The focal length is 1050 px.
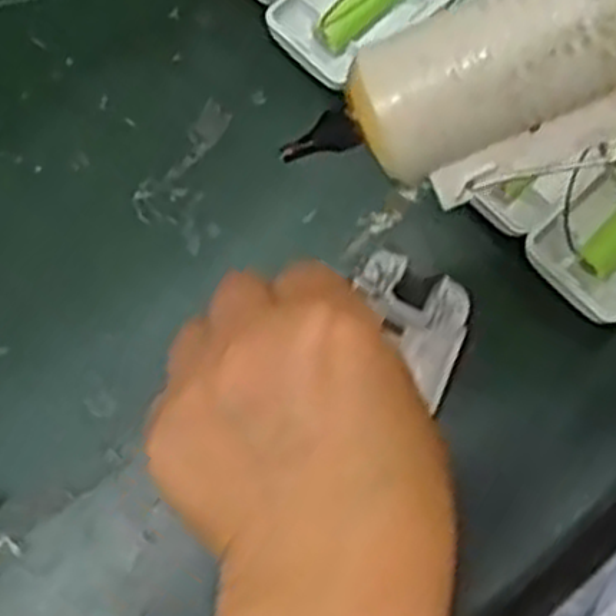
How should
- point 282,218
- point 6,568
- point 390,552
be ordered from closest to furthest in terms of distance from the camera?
point 390,552 → point 6,568 → point 282,218

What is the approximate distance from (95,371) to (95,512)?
51 millimetres

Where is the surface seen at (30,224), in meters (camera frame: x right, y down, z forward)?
(-0.106, -0.032, 0.402)

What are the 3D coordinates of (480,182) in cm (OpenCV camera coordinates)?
(4.7, -3.4, 28.7)

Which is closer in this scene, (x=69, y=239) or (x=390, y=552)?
(x=390, y=552)

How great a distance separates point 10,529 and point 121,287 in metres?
0.097

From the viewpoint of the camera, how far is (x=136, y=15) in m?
0.428

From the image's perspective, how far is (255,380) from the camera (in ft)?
0.951

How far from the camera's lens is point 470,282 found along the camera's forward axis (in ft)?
1.303

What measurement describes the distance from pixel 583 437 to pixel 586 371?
24 mm

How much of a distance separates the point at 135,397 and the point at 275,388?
11.1 centimetres

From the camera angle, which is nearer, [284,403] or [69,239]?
[284,403]

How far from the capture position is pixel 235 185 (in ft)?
1.336

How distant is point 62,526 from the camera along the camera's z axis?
371mm

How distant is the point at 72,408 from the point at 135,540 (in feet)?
0.177

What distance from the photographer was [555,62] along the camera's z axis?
265 millimetres

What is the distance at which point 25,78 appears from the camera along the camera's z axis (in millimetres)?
422

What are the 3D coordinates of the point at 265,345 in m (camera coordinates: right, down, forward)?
(-0.012, 0.011, 0.293)

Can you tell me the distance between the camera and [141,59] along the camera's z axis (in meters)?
0.423

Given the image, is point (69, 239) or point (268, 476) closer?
point (268, 476)

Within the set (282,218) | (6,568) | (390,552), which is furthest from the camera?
(282,218)

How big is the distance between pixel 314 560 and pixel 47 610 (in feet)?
0.440

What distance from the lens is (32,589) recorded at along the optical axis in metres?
0.364
